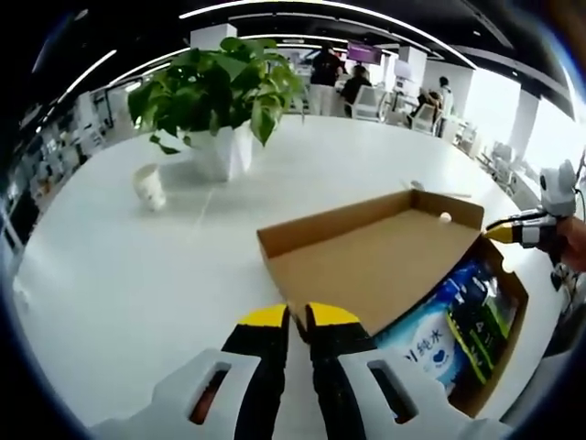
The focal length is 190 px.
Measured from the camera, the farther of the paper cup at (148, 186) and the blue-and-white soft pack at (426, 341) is the paper cup.
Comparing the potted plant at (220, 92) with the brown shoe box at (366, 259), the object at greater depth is the potted plant.
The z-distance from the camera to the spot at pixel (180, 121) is 25.2 cm.
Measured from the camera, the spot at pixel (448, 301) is 15.4 cm away.
